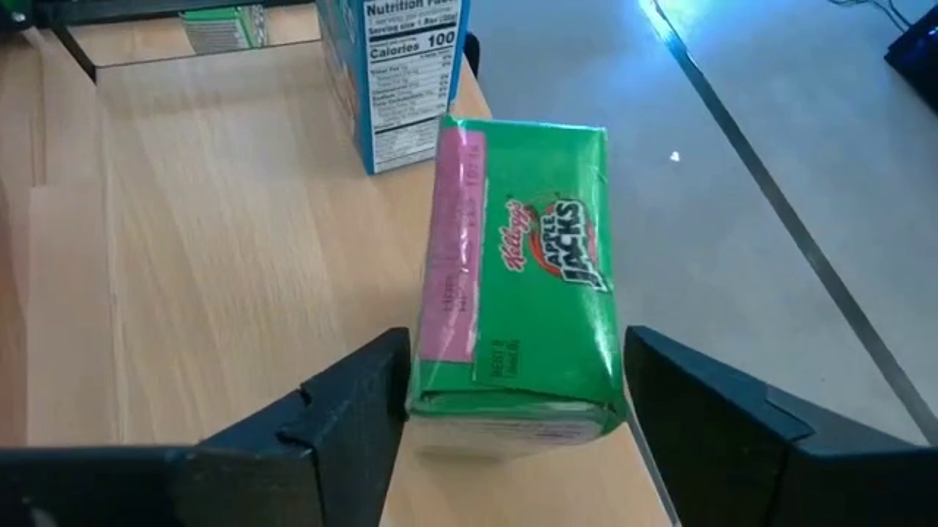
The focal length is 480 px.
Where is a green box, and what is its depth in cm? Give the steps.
Location: (528, 264)
Opposite edges: (425, 284), (614, 298)
Span in the image = sqrt((614 - 425)^2 + (298 - 284)^2) = 190 px
True span ≈ 3.8 cm
Distance from the camera = focal length * true span / span in the image = 480 * 3.8 / 190 = 9.6 cm
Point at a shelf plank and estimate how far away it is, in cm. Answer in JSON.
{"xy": [220, 220], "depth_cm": 22.1}
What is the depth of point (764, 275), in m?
1.500
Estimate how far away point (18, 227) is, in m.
0.351
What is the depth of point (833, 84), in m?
1.944
